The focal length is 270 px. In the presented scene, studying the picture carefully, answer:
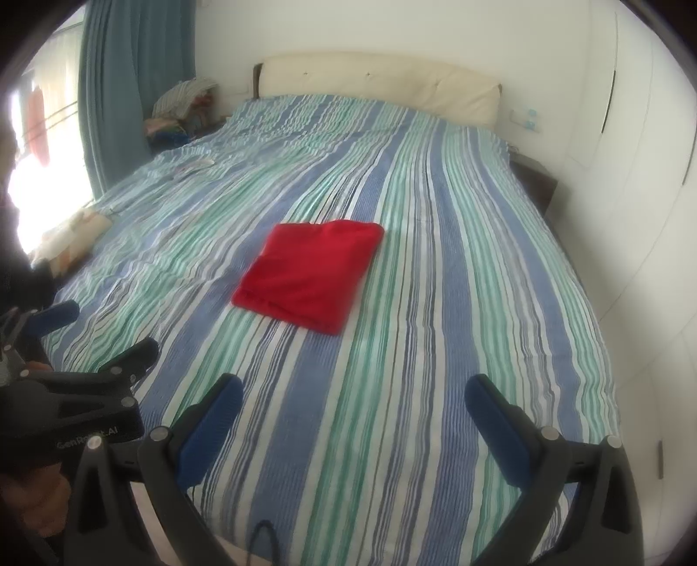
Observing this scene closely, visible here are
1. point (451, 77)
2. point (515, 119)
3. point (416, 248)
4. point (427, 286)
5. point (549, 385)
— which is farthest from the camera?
point (515, 119)

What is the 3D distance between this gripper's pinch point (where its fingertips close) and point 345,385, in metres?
0.208

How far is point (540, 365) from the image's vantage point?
1.127 feet

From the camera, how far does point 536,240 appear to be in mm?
565

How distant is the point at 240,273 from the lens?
0.452 m

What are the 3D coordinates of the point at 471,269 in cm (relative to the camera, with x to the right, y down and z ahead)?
(23.2, -5.6, 48.6)

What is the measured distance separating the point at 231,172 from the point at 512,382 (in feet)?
3.204

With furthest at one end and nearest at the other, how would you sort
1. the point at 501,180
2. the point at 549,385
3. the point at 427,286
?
the point at 501,180, the point at 427,286, the point at 549,385

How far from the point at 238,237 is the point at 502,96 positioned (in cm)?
184.6

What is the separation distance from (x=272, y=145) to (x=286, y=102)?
619mm

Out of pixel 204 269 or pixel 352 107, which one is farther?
pixel 352 107

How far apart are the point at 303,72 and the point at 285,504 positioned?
199.9 cm

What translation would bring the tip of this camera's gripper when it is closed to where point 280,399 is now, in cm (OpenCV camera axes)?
(-8.9, 8.8, 17.5)

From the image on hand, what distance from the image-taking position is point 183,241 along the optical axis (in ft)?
1.678

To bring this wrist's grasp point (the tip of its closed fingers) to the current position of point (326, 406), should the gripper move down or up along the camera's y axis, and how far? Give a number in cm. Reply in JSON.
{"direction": "down", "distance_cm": 9.4}

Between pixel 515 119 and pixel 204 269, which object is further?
pixel 515 119

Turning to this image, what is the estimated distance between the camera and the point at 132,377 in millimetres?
110

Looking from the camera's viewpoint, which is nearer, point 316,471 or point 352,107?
point 316,471

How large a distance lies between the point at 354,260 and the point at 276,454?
0.340 meters

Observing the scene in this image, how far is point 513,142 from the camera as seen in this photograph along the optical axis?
138.2 cm

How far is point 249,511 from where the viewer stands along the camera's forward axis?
209mm

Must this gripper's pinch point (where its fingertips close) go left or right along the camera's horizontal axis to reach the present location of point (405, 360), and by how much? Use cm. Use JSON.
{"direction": "right", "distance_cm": 7.1}

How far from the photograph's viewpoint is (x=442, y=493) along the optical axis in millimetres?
234

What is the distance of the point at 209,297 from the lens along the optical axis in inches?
16.11

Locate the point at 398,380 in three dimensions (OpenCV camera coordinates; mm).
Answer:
(60, 107, 334)

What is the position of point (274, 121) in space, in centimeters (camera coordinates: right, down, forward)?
(-45.2, -101.6, 125.3)

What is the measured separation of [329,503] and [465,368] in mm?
251
